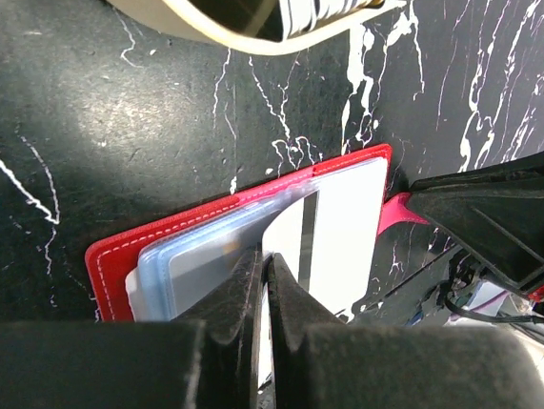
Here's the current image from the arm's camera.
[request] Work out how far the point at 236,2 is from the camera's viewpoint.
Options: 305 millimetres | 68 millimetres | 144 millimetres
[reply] 68 millimetres
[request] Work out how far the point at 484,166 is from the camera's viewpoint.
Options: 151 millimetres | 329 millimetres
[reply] 329 millimetres
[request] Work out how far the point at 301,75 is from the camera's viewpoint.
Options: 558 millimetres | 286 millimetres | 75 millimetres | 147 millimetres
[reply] 147 millimetres
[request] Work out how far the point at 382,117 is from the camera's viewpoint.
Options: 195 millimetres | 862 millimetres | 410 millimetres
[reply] 195 millimetres
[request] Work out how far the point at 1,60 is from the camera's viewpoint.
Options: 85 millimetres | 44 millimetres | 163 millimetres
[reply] 85 millimetres
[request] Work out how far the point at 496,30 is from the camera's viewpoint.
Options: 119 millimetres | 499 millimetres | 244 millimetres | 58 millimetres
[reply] 244 millimetres
